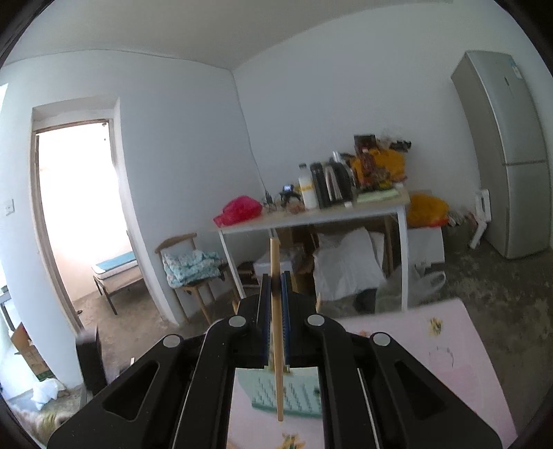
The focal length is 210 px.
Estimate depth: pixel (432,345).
Roughly 31 cm.
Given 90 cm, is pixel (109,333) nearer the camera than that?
No.
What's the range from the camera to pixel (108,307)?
Roughly 207 cm.
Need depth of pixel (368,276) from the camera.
Roughly 139 cm.
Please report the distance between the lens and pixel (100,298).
Roughly 246 cm.
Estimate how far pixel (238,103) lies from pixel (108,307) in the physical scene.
Roughly 328 cm.
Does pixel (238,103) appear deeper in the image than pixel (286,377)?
Yes.
